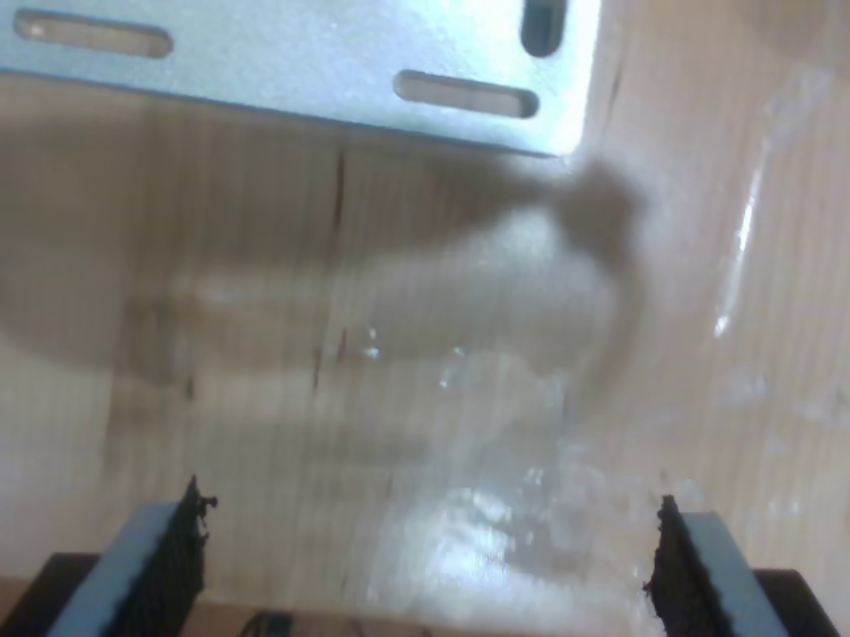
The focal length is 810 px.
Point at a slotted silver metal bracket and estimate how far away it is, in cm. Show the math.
Pixel: (319, 68)
Edge pixels: (56, 78), (590, 78)
Size in the image = 590 - 56 = 534 px
True size ≈ 11.0 cm
Distance from the camera = focal length * true size / size in the image = 810 * 11.0 / 534 = 16.7 cm
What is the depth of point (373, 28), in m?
0.168
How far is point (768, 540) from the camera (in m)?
0.198
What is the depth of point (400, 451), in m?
0.186
